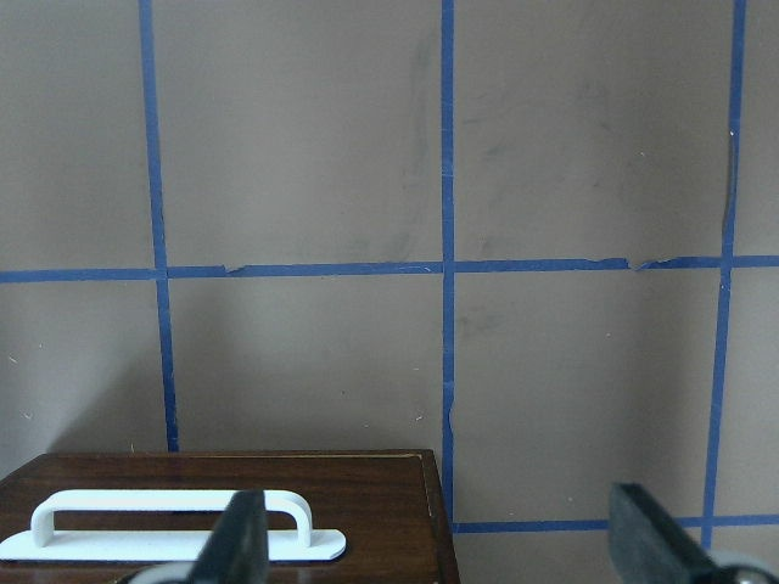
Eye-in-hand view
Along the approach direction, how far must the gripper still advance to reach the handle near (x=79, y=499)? That'd be 17.8 cm.
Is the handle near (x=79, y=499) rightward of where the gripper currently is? no
